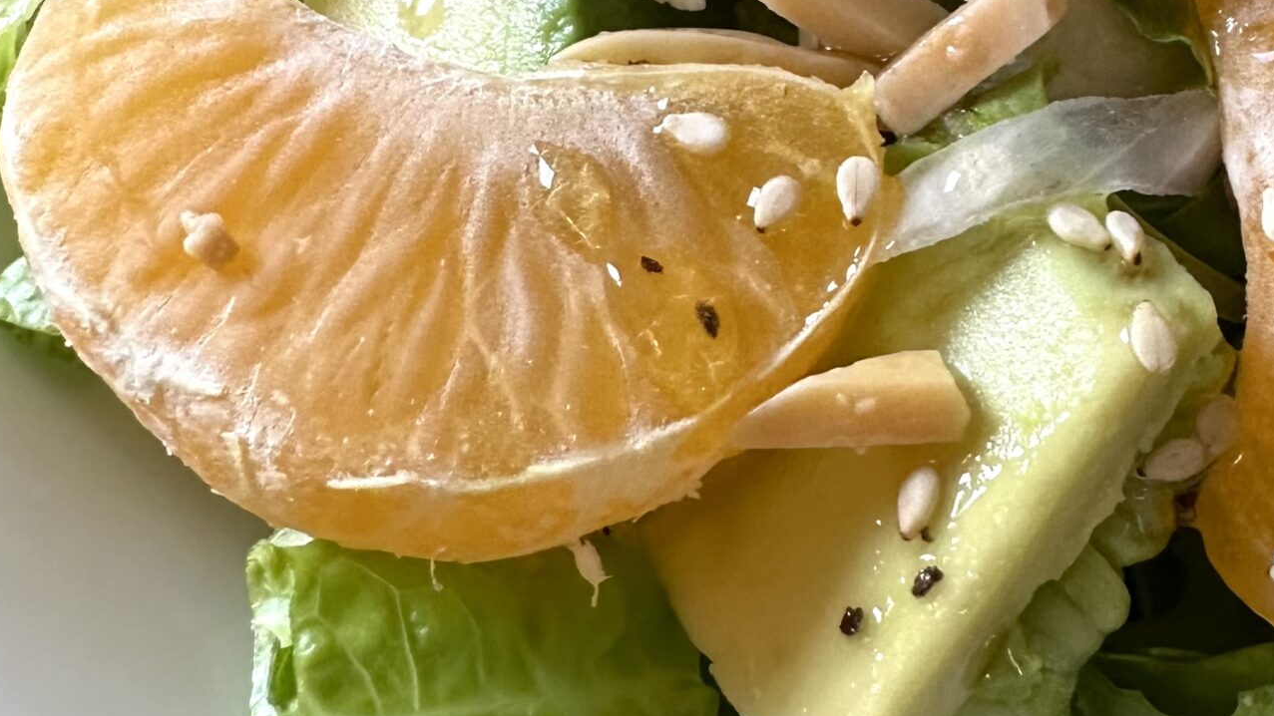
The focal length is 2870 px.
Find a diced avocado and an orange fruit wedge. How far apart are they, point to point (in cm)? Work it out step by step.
Diced avocado: pixel (994, 531), depth ~ 13.4 cm
Orange fruit wedge: pixel (421, 257), depth ~ 13.5 cm
Gap in the image plane ~ 3.0 cm
Depth gap = 13.5 - 13.4 = 0.1 cm
Total distance = sqrt(gap in the image plane**2 + depth gap**2) = sqrt(3.0**2 + 0.1**2) = 3.0 cm
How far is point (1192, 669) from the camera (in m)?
0.14
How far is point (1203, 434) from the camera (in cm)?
14.1
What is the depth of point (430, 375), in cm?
13.3
